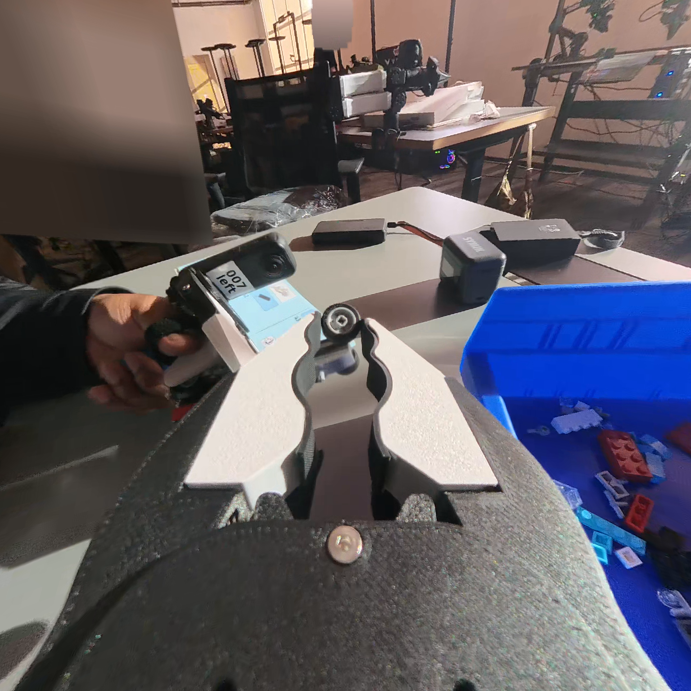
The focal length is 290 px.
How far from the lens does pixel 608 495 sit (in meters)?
0.183

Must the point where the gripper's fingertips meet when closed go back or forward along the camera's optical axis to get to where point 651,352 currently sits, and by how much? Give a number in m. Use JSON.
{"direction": "forward", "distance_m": 0.055}

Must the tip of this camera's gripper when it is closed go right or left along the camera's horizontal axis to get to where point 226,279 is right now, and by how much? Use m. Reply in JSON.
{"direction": "left", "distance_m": 0.116}

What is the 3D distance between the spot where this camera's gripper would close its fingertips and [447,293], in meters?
0.262

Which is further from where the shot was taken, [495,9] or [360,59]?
[360,59]

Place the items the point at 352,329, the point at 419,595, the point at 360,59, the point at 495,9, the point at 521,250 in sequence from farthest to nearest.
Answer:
the point at 360,59
the point at 495,9
the point at 521,250
the point at 352,329
the point at 419,595

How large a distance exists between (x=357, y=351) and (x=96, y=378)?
234mm

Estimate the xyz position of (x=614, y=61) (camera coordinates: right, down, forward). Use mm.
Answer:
(1689, -1789, 1823)

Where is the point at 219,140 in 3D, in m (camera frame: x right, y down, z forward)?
(-1.439, -2.338, 3.307)

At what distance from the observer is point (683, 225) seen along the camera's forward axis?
1969 mm

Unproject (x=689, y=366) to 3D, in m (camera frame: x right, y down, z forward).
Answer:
(0.250, 0.016, 0.211)

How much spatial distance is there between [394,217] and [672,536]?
55.6cm

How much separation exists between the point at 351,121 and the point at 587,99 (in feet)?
7.615

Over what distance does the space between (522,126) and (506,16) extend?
9.849 ft

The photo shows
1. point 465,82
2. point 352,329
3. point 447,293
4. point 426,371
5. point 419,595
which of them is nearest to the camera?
point 419,595

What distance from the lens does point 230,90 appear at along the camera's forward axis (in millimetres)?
1191

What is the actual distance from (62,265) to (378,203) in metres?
3.119

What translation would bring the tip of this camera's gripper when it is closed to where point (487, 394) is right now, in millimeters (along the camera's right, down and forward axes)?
(98, 48, 44)

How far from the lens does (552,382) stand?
235 mm

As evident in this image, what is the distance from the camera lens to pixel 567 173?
10.238 ft

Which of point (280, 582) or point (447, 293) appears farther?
point (447, 293)

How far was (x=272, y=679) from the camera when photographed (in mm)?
38

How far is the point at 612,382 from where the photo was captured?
0.750ft

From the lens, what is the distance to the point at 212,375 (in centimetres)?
19.9

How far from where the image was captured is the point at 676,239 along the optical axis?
1.903 metres

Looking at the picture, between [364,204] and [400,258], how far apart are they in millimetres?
273

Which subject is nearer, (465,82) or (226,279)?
(226,279)
